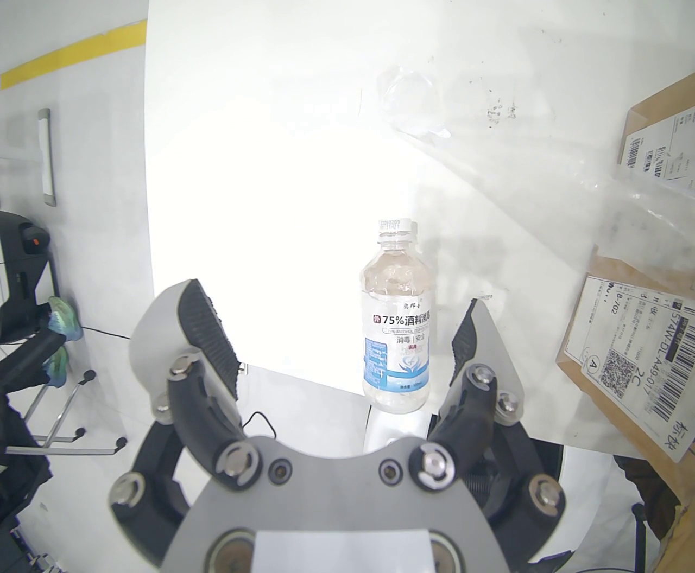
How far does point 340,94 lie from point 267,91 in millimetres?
82

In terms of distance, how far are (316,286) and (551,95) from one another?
27.9cm

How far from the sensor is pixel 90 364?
1.47 m

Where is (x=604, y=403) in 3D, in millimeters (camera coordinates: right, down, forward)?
(192, 83, 172)

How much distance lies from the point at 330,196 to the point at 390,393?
20.4 centimetres

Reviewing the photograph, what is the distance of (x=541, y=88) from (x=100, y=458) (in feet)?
8.90

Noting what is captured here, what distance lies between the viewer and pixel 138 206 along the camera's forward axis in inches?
43.84

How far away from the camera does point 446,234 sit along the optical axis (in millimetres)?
251

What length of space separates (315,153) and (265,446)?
273mm

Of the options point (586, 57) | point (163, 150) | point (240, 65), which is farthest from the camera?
point (163, 150)

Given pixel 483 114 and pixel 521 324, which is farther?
pixel 521 324

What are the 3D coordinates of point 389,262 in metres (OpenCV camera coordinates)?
(0.044, -0.024, 0.228)

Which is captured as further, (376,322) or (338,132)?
(338,132)

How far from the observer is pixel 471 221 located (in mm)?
242

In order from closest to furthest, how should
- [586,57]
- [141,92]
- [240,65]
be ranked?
[586,57] → [240,65] → [141,92]

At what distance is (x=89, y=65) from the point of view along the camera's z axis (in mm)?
1022

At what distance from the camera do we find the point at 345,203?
10.67 inches

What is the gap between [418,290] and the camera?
22.0 cm

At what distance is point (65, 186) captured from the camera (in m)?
1.21

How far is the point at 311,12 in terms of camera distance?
236mm

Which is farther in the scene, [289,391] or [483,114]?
[289,391]

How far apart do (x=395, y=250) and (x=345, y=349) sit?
0.455 ft

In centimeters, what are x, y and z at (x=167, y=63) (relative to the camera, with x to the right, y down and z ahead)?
(-20.6, -27.2, 28.9)
